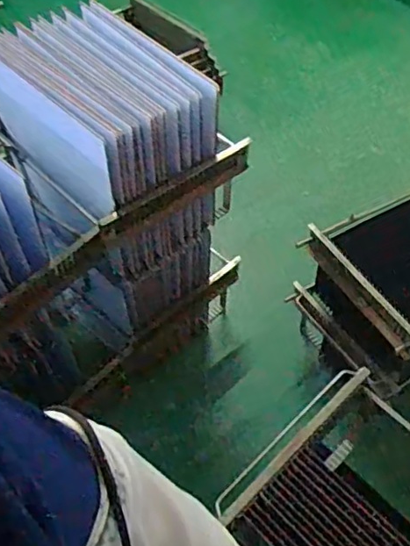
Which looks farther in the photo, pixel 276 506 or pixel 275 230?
pixel 275 230

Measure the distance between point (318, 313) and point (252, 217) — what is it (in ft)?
2.353

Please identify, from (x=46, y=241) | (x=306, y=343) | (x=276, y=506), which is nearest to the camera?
(x=276, y=506)

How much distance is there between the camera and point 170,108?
48.81 inches

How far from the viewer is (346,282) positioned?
153.5cm

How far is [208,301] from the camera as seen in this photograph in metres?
1.858

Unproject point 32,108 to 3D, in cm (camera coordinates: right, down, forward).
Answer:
(-38.0, -36.5, 140.5)

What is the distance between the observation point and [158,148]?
1.263 metres

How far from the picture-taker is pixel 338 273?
153.8cm

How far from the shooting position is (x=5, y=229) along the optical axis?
1.259 meters

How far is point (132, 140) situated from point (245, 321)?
81.5cm

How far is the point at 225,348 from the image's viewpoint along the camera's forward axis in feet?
6.127

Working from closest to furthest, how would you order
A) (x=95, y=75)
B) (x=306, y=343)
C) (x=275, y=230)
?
(x=95, y=75) → (x=306, y=343) → (x=275, y=230)

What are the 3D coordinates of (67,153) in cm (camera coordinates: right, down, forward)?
(-31.8, -28.0, 146.9)

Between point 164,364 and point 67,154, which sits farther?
point 164,364

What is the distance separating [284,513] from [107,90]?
3.136 feet

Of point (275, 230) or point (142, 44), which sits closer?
point (142, 44)

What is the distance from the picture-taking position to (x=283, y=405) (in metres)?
1.791

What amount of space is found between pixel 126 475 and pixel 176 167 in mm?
1021

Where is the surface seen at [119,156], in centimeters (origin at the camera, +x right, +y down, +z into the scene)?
(-16.5, -22.9, 122.5)

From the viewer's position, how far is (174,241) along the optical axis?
4.949 ft

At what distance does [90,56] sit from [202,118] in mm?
291

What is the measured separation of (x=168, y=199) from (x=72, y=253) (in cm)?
25.1
